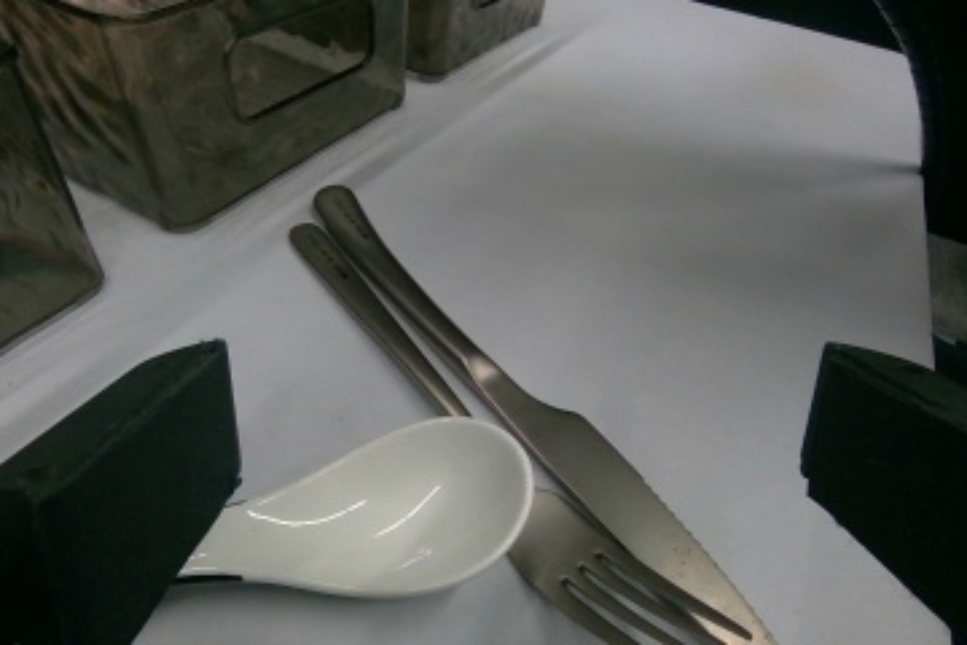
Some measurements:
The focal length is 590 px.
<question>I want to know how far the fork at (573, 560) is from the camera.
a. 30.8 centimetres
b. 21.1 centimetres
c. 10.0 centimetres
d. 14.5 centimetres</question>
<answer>d.</answer>
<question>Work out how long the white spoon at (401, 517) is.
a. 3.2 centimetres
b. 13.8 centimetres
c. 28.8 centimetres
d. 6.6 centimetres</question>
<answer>d.</answer>
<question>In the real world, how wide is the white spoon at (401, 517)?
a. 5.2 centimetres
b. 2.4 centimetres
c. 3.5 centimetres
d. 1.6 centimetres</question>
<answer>c.</answer>
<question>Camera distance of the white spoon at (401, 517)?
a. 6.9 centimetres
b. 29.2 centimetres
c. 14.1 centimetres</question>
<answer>c.</answer>
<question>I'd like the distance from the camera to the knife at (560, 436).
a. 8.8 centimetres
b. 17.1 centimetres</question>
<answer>b.</answer>
